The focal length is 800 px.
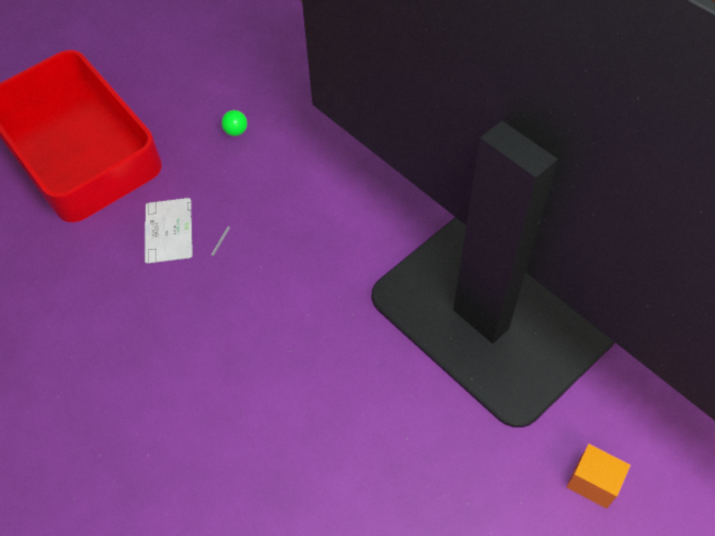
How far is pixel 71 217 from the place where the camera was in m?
0.93

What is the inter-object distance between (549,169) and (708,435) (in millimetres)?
347

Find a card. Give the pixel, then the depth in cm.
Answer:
[168, 231], 92.6 cm

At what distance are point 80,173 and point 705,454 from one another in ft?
2.48

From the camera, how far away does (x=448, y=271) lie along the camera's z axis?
0.88 meters

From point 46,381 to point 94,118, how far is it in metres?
0.37

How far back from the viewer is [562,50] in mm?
540

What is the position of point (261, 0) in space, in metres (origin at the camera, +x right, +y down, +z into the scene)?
(-0.137, -0.382, 1.140)

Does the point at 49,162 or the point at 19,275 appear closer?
the point at 19,275

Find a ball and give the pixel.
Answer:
(234, 122)

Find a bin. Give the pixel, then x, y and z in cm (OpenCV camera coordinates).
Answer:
(72, 134), at (-36.3, -17.0, 100.8)

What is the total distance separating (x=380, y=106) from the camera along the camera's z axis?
762mm

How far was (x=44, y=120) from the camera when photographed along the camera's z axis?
40.27 inches

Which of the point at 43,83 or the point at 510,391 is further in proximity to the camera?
the point at 43,83

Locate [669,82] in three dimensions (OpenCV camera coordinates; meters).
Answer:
(0.186, -0.111, 0.490)

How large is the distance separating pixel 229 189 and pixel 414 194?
8.69 inches

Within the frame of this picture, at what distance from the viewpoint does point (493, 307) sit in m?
0.78

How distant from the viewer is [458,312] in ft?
2.77

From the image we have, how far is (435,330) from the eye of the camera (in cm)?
83.9

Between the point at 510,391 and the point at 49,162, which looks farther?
the point at 49,162

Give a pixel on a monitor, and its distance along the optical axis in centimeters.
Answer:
(583, 193), 61.4 centimeters
